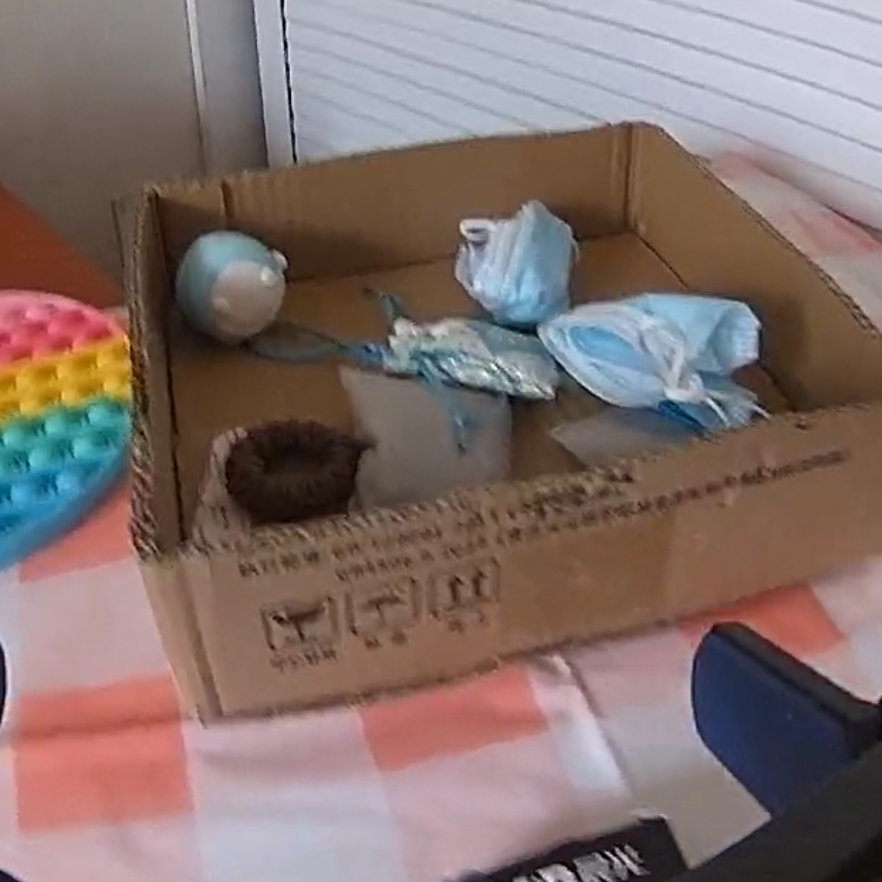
Of the brown scrunchie and the grey pouch, how many sit further right in the photo than the grey pouch: none or one? none
From the camera's view, the space between the grey pouch and the brown scrunchie lies on which side of the brown scrunchie, right or left? right
